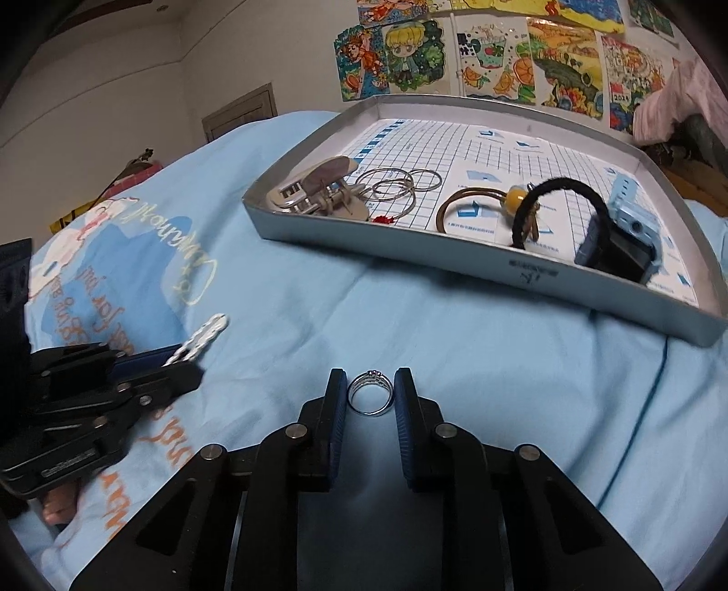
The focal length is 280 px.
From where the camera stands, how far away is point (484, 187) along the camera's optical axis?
18.2 cm

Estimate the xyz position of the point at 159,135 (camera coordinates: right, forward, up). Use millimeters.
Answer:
(-1648, 1440, 1373)

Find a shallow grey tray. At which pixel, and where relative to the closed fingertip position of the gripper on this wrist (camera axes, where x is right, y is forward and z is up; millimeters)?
[455,268], offset (44, 7, 56)

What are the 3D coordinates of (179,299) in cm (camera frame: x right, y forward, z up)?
(-12.8, 16.1, 0.6)

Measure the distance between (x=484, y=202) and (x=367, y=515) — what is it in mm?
192

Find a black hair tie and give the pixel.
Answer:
[564, 200]

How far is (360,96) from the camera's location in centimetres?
96.6

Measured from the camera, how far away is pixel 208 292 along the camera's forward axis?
0.530ft

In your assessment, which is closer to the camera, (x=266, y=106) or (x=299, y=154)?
(x=299, y=154)

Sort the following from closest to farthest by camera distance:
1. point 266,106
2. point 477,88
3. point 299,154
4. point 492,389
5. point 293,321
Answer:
point 492,389 < point 293,321 < point 299,154 < point 477,88 < point 266,106

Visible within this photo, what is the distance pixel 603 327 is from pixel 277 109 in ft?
5.538

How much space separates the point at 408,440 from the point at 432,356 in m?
0.047

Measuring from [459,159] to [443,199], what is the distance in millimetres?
68

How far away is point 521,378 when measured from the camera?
0.098 meters

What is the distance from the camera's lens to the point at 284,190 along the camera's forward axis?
0.557ft

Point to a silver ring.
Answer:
[371,398]

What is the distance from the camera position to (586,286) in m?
0.103

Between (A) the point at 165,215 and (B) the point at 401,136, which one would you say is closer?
(A) the point at 165,215

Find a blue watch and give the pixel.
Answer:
(624, 237)

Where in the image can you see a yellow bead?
(516, 201)

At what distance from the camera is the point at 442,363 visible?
111 millimetres

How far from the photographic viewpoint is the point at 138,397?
95 millimetres
